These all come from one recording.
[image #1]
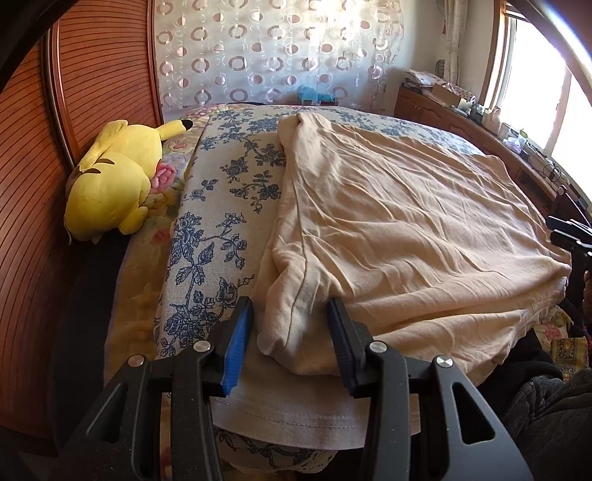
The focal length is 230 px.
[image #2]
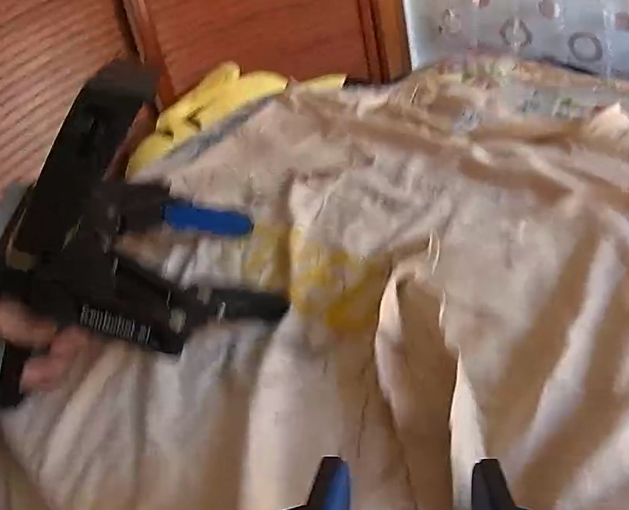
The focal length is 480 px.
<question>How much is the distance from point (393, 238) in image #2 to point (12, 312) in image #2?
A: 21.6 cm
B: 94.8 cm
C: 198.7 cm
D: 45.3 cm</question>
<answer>A</answer>
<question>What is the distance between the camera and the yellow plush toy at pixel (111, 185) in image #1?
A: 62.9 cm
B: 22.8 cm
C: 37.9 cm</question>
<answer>C</answer>
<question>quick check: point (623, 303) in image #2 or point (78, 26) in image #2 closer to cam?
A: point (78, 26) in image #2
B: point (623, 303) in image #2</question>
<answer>B</answer>
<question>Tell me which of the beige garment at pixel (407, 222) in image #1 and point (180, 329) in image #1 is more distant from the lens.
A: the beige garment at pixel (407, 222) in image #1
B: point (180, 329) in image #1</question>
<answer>A</answer>
